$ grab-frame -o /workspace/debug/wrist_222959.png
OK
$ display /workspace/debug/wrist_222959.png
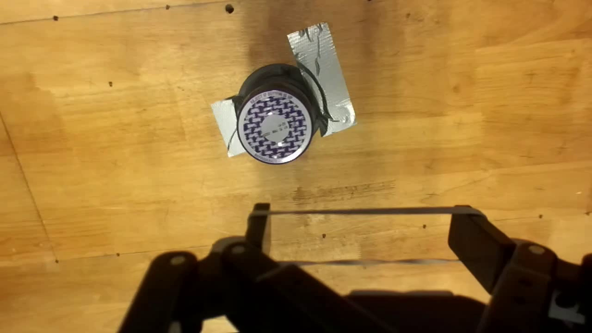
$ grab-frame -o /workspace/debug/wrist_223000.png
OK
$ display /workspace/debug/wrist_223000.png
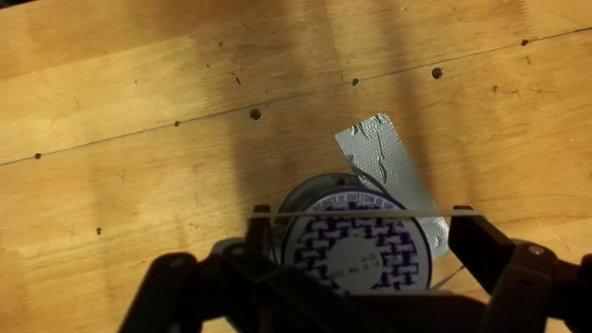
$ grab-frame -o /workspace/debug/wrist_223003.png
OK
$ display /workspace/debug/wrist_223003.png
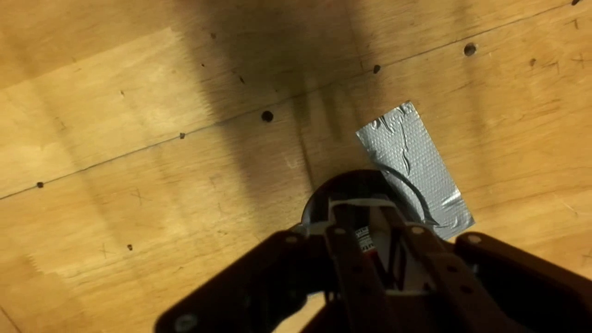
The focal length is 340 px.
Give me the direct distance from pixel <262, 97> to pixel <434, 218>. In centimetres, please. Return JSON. {"value_cm": 17.7}
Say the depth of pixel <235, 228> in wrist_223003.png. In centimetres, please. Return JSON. {"value_cm": 29.5}
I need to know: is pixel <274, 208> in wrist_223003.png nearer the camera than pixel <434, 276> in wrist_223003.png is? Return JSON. {"value": false}
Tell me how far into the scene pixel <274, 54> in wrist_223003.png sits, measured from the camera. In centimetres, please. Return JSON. {"value_cm": 24.8}
